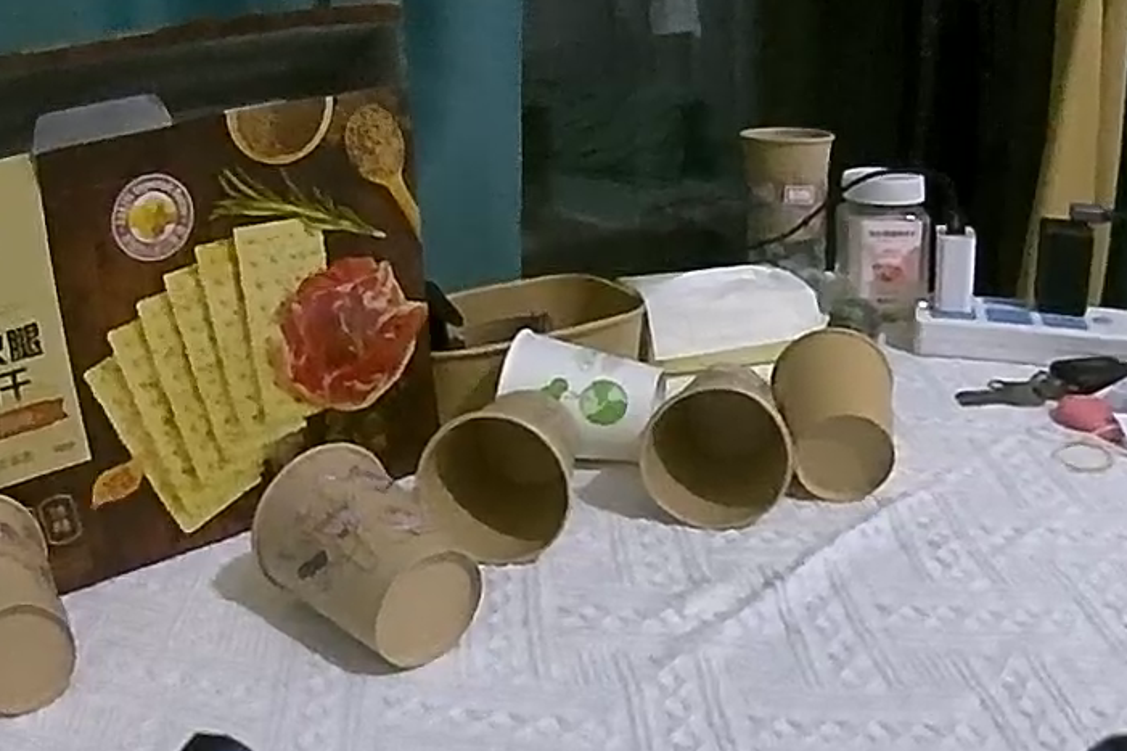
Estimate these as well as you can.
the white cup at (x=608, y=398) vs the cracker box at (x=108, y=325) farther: white cup
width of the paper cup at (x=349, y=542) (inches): 2.4
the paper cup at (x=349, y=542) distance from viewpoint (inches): 15.1
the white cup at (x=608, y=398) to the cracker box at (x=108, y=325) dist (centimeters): 26.5
